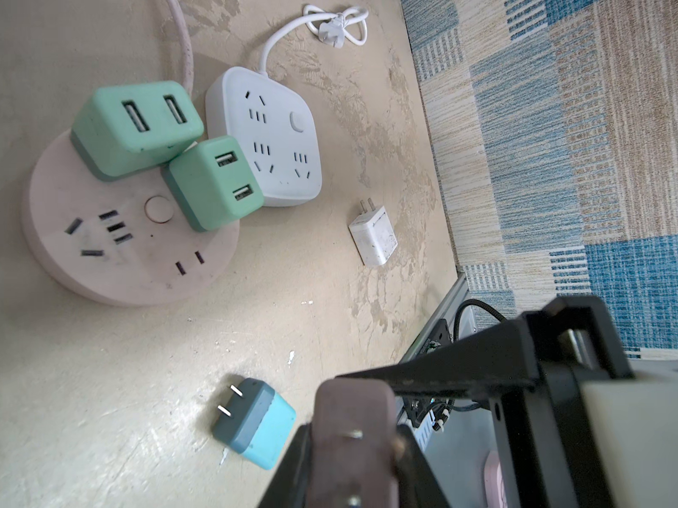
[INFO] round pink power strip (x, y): (131, 246)
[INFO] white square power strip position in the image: (266, 136)
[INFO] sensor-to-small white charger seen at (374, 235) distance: 344 millimeters
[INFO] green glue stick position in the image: green glue stick not visible
